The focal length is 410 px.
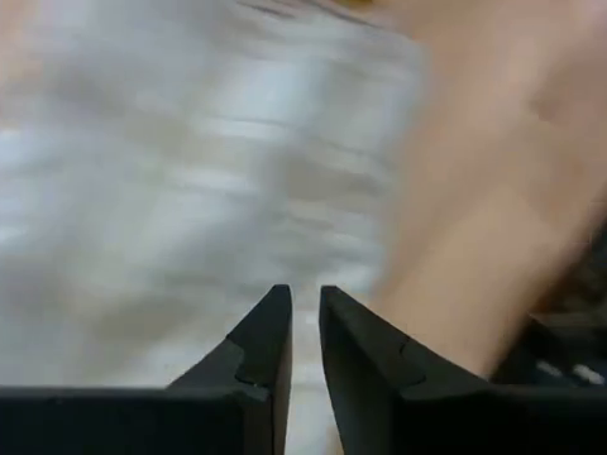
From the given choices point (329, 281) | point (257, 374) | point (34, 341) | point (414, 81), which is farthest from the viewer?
point (414, 81)

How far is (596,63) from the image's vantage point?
322 millimetres

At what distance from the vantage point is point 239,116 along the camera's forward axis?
9.22 inches

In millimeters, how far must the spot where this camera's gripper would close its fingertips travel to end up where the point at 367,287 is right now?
119

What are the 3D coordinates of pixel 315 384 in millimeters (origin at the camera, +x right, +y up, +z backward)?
(5, -77, -201)

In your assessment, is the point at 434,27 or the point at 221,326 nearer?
the point at 221,326

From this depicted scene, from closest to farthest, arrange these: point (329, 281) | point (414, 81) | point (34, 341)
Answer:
point (34, 341) < point (329, 281) < point (414, 81)

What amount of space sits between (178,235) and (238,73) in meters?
0.105

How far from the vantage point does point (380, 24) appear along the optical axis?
28.0 centimetres

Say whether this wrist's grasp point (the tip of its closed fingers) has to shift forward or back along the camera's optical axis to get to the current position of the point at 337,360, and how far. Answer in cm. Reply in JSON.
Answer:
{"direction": "back", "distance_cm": 2.3}

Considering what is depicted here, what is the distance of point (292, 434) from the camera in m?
0.192

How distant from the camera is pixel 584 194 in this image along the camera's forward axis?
28.1 cm

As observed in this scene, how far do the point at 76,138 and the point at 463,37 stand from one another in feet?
0.865

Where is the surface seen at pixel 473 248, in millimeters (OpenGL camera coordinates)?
(99, -12, -247)

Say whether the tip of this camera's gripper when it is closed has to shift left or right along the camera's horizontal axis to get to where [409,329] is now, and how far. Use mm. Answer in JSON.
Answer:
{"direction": "right", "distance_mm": 55}

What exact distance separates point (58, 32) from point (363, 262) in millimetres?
214

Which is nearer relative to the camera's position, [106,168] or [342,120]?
[106,168]

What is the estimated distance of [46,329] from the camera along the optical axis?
0.177 metres

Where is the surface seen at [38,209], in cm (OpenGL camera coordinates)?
(-13.1, 0.9, -19.1)

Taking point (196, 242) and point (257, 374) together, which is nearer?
point (257, 374)

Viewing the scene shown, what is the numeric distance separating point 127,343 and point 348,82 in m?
0.198

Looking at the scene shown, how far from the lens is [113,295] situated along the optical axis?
18.9 centimetres

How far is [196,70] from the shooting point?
233mm

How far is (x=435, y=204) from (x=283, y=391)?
0.653 feet

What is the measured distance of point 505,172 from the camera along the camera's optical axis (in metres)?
0.270

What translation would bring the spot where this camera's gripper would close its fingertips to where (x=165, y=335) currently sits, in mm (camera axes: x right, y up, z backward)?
(-67, -32, -80)

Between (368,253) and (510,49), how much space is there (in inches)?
7.69
